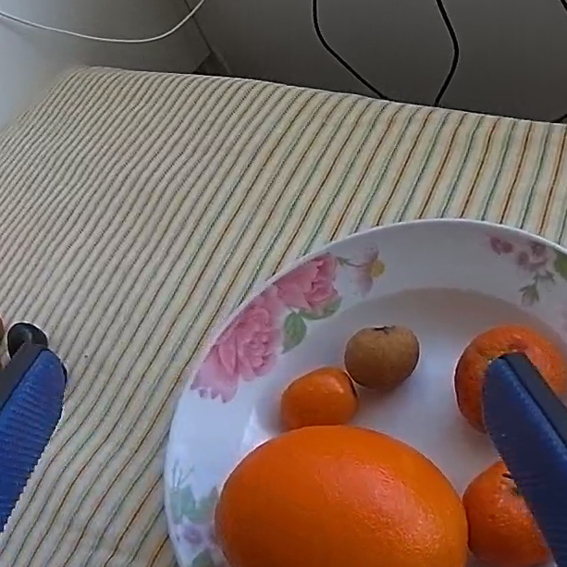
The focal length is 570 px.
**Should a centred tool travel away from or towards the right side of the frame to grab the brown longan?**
towards

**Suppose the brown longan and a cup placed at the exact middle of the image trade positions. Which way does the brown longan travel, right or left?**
left

